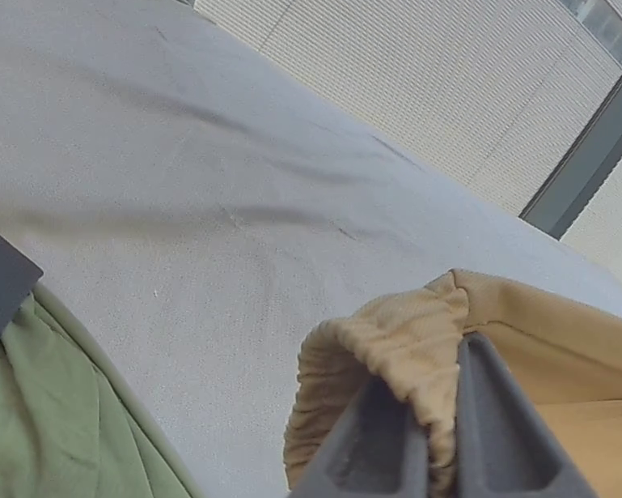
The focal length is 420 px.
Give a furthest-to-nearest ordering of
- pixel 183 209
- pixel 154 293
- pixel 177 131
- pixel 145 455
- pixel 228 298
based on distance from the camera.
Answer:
pixel 177 131 → pixel 183 209 → pixel 228 298 → pixel 154 293 → pixel 145 455

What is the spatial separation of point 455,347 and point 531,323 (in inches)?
1.07

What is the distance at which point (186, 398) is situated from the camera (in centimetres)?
21.6

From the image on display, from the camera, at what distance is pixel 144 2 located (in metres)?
0.634

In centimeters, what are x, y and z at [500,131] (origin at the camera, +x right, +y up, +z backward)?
(59.2, 35.4, -120.1)

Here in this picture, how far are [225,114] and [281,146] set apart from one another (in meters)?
0.083

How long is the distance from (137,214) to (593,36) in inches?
55.14

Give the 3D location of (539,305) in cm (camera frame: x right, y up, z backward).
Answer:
(5.3, -1.6, -9.3)

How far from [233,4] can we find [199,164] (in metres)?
0.768

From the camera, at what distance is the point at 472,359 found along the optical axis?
0.258 ft

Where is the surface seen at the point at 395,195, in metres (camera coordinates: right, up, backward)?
(0.134, 0.083, -0.669)

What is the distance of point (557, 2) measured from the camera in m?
0.956

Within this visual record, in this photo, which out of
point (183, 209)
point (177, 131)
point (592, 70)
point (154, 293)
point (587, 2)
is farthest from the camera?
point (592, 70)

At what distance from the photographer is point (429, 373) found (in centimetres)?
7.3

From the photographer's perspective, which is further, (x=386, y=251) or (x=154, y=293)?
(x=386, y=251)

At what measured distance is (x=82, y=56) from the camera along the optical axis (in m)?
0.377

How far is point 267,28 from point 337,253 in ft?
2.631

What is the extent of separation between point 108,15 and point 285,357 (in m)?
0.492

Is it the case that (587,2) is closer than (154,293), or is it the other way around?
(154,293)

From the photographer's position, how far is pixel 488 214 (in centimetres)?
95.3

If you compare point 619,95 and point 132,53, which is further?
point 619,95

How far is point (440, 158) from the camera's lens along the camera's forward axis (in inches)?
48.73

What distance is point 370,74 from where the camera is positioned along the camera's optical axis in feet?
3.517
